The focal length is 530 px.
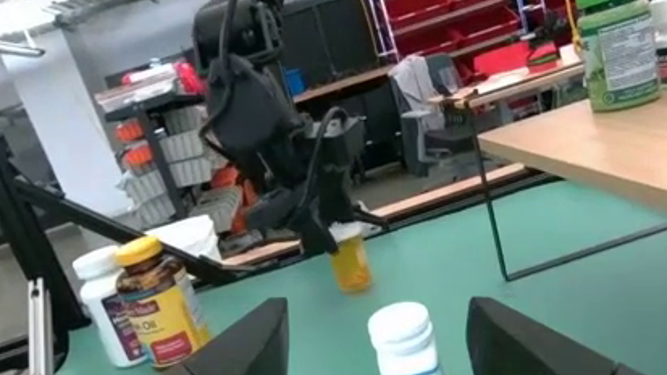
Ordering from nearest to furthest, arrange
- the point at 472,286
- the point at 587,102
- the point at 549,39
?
the point at 587,102, the point at 472,286, the point at 549,39

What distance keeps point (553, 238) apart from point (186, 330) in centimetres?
40.0

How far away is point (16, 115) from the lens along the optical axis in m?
4.625

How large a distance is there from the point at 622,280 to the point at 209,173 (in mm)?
2500

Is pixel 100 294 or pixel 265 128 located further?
pixel 100 294

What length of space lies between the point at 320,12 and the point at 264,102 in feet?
11.737

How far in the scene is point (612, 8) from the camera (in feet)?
1.277

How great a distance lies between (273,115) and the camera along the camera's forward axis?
47.5cm

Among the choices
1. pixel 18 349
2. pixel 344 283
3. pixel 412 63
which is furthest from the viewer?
pixel 412 63

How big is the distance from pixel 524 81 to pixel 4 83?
438.0 centimetres

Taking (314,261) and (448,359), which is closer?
(448,359)

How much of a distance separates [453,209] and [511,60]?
2149 mm

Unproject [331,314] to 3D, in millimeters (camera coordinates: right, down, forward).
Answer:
(-2, 135, 547)

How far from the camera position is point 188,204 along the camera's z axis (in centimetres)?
276.4

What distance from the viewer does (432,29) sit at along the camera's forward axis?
13.043 ft

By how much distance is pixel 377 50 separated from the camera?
394.3 cm

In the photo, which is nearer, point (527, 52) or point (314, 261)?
point (314, 261)

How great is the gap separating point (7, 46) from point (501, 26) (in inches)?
155.63

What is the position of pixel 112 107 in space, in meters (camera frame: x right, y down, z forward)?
(-1.085, -0.388, 2.570)

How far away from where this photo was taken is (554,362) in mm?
73

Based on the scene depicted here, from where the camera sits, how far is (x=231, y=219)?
2960 mm

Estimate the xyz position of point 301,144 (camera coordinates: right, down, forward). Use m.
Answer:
(-0.032, -0.041, 0.521)

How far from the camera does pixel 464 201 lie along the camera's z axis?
0.753 meters
